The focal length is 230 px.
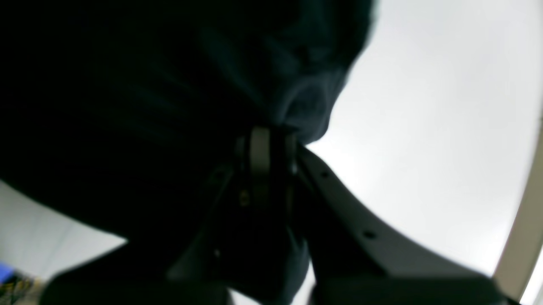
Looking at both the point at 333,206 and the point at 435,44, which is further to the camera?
the point at 435,44

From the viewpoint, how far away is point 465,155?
29.9 centimetres

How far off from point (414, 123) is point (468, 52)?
0.374ft

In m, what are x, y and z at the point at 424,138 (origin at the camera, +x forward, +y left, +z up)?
(0.281, -0.185, 0.017)

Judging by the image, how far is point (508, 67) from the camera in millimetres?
300

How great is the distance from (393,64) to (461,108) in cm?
11.4

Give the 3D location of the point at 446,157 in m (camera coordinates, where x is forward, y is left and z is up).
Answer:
(0.292, -0.221, -0.006)

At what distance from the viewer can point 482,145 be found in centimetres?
30.3

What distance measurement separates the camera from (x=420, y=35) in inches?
10.29

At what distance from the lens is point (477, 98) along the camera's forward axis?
292mm

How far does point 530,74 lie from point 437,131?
0.175m

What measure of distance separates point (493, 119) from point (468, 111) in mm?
45

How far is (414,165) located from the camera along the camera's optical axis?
0.921 feet

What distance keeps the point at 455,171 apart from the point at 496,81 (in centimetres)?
12.9

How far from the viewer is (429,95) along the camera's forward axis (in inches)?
10.82

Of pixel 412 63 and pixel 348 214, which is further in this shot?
pixel 412 63

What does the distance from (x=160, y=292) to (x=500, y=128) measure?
1.395 feet

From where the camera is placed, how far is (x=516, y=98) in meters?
0.309

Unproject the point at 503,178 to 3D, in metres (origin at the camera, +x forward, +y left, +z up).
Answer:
(0.323, -0.327, -0.036)

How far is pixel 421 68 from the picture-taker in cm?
26.7

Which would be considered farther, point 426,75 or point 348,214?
point 426,75
